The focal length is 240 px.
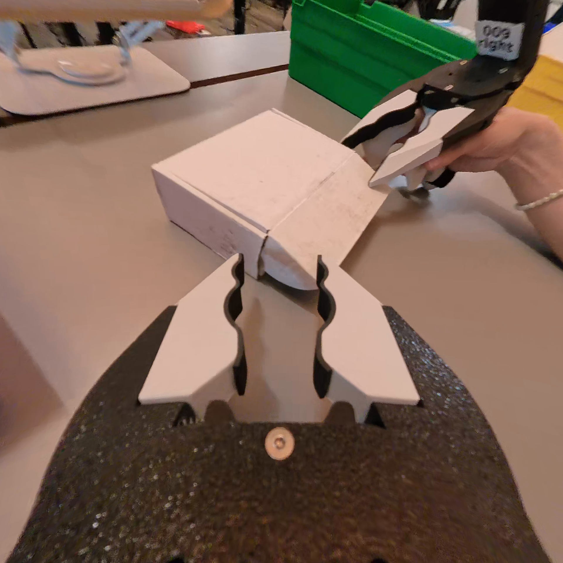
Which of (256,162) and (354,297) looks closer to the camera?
(354,297)

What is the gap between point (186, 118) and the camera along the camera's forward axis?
1.034ft

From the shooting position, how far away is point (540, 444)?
0.545ft

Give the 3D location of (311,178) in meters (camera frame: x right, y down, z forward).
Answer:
(0.025, -0.085, 0.194)

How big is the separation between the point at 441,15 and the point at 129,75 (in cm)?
504.6

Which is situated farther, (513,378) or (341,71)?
(341,71)

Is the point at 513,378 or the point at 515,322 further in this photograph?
the point at 515,322

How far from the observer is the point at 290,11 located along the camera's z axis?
2.433 meters

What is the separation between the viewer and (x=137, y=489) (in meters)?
0.044

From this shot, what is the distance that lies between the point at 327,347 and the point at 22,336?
0.638 ft

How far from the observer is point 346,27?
341 millimetres

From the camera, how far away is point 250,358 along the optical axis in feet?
0.546

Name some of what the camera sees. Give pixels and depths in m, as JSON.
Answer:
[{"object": "white cardboard mailer box", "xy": [259, 170], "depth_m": 0.188}, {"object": "green bin", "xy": [365, 57], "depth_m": 0.347}]

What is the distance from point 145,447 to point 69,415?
12.8cm

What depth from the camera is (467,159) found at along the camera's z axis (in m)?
0.272

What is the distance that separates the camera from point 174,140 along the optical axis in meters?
0.285

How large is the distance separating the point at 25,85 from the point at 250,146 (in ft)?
1.036

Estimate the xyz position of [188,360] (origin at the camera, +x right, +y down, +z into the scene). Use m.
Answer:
(-0.028, 0.024, 0.072)
